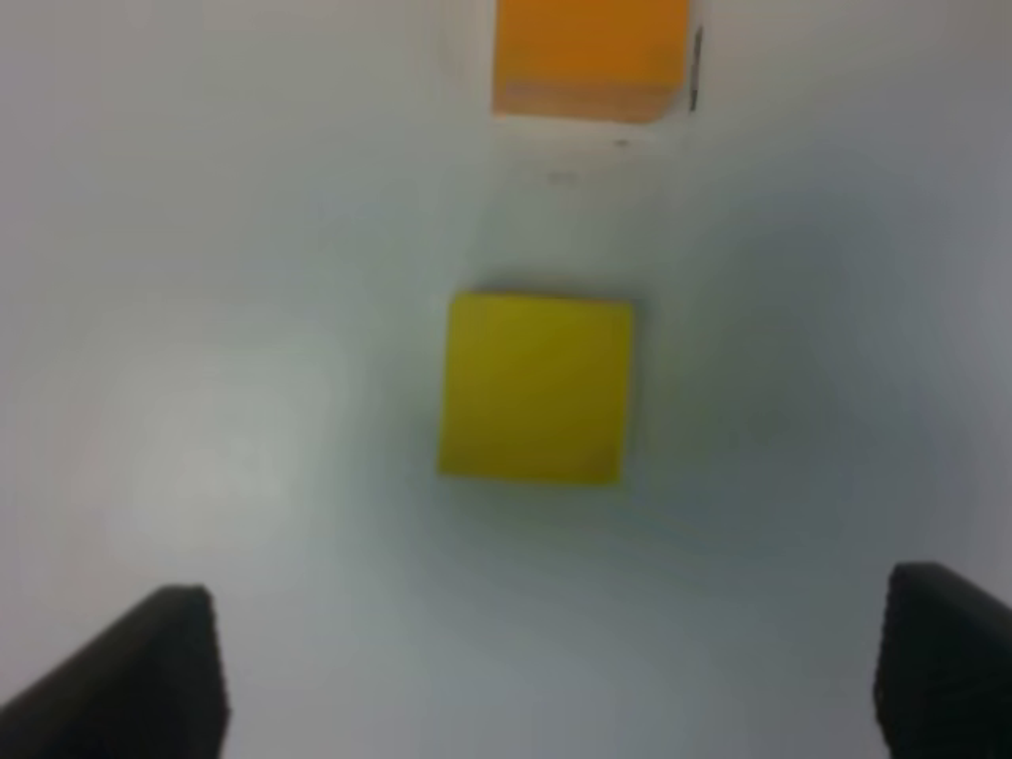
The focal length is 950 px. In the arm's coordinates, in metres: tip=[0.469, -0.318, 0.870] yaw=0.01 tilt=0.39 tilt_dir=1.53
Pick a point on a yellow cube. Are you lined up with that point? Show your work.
Yellow cube: at (538, 388)
Going straight down, the gripper lands at: (512, 506)
Offset right in the picture: about 0.005 m
Offset up in the picture: about 0.029 m
Picture right, in the arm's axes = (cos(yaw), sin(yaw)) = (cos(0.01), sin(0.01)) = (1.000, 0.010)
Picture up, in the arm's axes = (-sin(yaw), cos(yaw)) = (-0.010, 1.000)
Move = offset right * picture right + offset up * picture up = 0.005 * (1.000, 0.010) + 0.029 * (-0.010, 1.000) = (0.005, 0.029) m
Goal = tip + move = (0.469, -0.318) + (0.005, 0.029) = (0.474, -0.289) m
Length of the move = sqrt(0.005^2 + 0.029^2) = 0.029 m
Lined up (within 0.02 m)? 0.029 >= 0.02, so no
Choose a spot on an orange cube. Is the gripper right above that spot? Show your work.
Orange cube: at (593, 54)
Going straight down, the gripper lands at: (512, 506)
Offset right in the picture: about 0.017 m
Offset up in the picture: about 0.097 m
Picture right, in the arm's axes = (cos(yaw), sin(yaw)) = (cos(0.01), sin(0.01)) = (1.000, 0.010)
Picture up, in the arm's axes = (-sin(yaw), cos(yaw)) = (-0.010, 1.000)
Move = offset right * picture right + offset up * picture up = 0.017 * (1.000, 0.010) + 0.097 * (-0.010, 1.000) = (0.016, 0.097) m
Goal = tip + move = (0.469, -0.318) + (0.016, 0.097) = (0.485, -0.221) m
Length of the move = sqrt(0.016^2 + 0.097^2) = 0.098 m
Lined up (within 0.02 m)? 0.098 >= 0.02, so no
